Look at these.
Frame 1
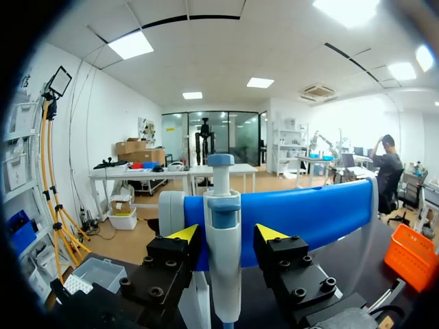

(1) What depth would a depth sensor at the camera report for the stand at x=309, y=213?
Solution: Roughly 0.12 m.
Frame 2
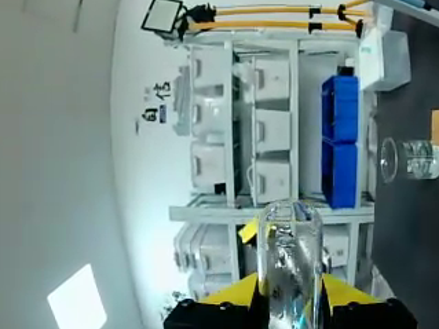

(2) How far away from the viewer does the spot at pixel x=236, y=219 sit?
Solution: 1.92 m or so.
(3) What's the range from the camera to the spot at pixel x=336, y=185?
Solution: That's 1.69 m.
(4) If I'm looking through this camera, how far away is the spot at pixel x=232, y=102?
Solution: The spot at pixel x=232, y=102 sits about 1.83 m away.
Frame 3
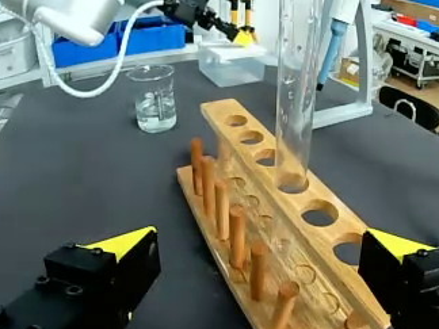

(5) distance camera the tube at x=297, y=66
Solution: It's about 0.13 m away.
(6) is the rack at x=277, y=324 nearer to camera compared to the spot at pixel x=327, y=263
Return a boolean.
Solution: false
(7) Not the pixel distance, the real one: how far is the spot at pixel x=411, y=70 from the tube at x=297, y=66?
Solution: Estimated: 3.33 m.
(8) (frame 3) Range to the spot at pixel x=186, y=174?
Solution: It's 0.30 m away.
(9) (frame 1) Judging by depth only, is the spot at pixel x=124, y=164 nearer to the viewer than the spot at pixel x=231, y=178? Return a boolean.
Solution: true
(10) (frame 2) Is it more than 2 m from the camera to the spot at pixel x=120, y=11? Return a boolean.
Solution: true
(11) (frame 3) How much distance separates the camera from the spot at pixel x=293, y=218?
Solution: It's 0.15 m away.
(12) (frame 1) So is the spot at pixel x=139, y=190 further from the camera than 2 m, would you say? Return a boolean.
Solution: true
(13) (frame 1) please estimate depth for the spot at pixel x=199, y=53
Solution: Roughly 1.80 m.
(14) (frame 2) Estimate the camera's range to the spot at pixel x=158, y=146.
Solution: I'd estimate 2.57 m.
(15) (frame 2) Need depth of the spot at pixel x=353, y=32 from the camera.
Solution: It's roughly 1.58 m from the lens.
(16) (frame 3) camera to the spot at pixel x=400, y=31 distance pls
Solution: The depth is 1.44 m.
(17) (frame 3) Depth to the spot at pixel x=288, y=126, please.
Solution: 0.16 m.
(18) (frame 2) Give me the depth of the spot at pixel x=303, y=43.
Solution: It's roughly 2.06 m from the lens.
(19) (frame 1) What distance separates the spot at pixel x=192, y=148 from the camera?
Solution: Somewhere near 5.61 m.
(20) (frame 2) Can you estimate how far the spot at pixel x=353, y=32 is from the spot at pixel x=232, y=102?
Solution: Somewhere around 0.91 m.
